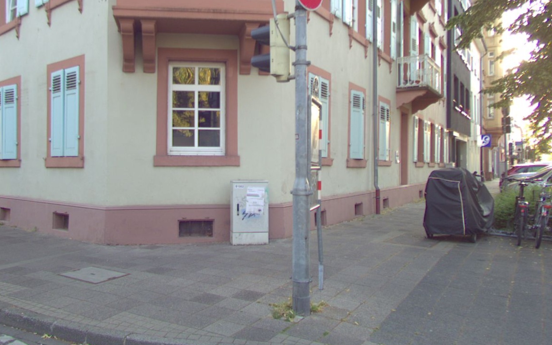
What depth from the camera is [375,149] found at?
1301 cm

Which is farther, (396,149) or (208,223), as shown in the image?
(396,149)

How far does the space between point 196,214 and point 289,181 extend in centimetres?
177

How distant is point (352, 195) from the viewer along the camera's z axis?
1147cm

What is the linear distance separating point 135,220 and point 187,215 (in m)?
0.88

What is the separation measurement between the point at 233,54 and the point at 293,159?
2122 mm

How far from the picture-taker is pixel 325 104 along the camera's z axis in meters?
10.0

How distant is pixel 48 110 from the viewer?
8.84 metres

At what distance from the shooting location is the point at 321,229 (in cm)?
964

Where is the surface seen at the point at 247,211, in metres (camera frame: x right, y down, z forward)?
(-0.47, 0.61, 7.66)

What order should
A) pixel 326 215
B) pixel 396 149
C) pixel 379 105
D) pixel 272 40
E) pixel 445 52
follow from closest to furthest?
pixel 272 40 → pixel 326 215 → pixel 379 105 → pixel 396 149 → pixel 445 52

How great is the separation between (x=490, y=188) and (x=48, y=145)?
8.67 meters

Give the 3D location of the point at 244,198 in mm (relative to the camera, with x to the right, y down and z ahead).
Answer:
(-520, 405, 7632)

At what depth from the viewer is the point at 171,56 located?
7778 millimetres

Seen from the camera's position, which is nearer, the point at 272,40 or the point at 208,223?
the point at 272,40

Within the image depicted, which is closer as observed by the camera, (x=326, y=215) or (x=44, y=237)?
(x=44, y=237)

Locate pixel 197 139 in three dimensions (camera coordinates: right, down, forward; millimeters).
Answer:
(-1368, -548, 8102)

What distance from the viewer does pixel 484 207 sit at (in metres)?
8.68

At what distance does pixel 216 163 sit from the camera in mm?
7974

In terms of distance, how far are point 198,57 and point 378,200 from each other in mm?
6883

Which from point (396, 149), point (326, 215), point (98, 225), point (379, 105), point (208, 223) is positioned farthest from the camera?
point (396, 149)

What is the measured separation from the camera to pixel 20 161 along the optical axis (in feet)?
31.5

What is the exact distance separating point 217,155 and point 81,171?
2.46m
